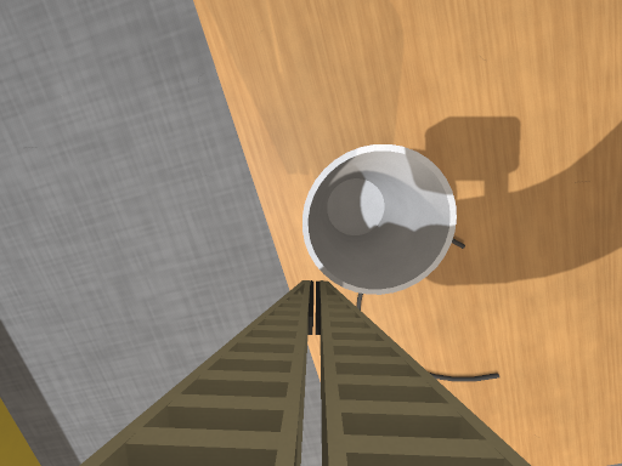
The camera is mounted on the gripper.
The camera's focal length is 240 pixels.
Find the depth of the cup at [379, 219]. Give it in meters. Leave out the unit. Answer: 0.202
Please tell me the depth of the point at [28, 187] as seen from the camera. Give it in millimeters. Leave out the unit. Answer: 215
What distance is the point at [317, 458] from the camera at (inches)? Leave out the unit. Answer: 10.3
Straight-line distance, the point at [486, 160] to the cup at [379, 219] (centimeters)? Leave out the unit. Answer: 9.5
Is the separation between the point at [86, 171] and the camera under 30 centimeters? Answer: Yes.
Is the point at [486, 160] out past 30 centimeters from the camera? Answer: No.
